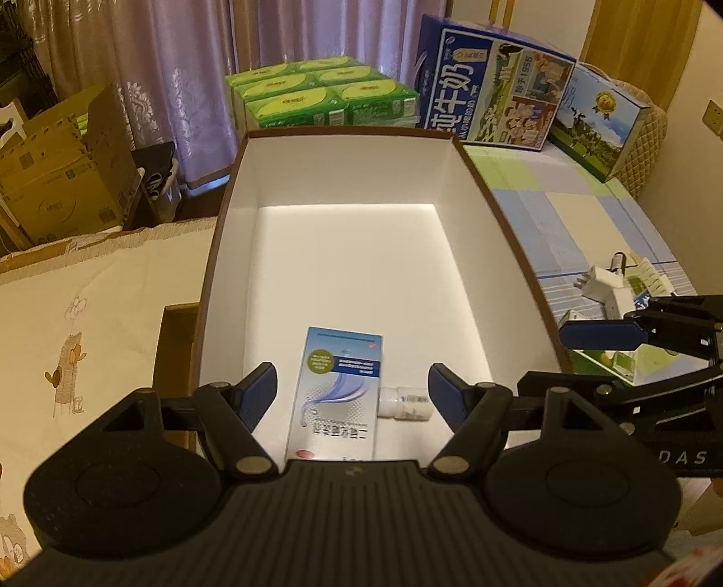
Question: What's the depth to the open box at pixel (444, 173)? Answer in meters.
Answer: 0.395 m.

Question: Quick one: the spot at (429, 158) or the medicine carton at pixel (336, 393), which is farther out from the camera?
Answer: The spot at (429, 158).

Question: Can you tell me whether the spot at (303, 217) or the spot at (67, 296) is closer to the camera?
Answer: The spot at (303, 217).

Question: How far is the medicine carton at pixel (336, 393) from the open box at pixel (444, 173)? Answer in meters.
Answer: 0.295 m.

Question: Estimate the distance that separates the spot at (392, 79) and the spot at (389, 78). Answer in meters.
Answer: 0.007 m.

Question: Depth reading at the spot at (407, 225)? Answer in meters.
Answer: 0.422 m.

